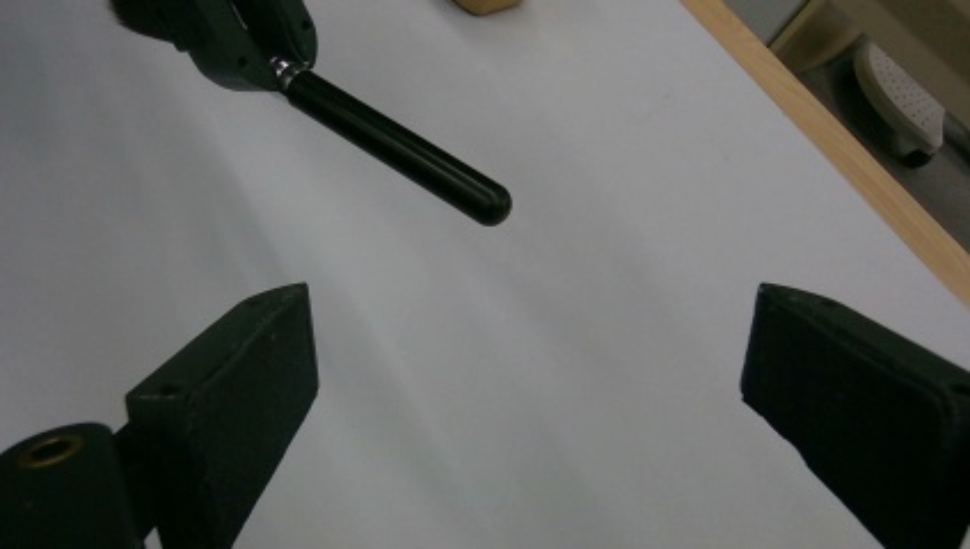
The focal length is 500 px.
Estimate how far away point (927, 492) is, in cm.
6.3
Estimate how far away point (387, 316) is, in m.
0.23
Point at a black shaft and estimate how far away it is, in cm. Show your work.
Position in the image: (428, 165)
Opposite edges: (389, 164), (409, 130)
Size in the image = sqrt((409 - 389)^2 + (164 - 130)^2) = 39 px
Real size: about 1.1 cm
Distance = focal length * real size / size in the image = 500 * 1.1 / 39 = 14.1 cm
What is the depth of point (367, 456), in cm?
19.8
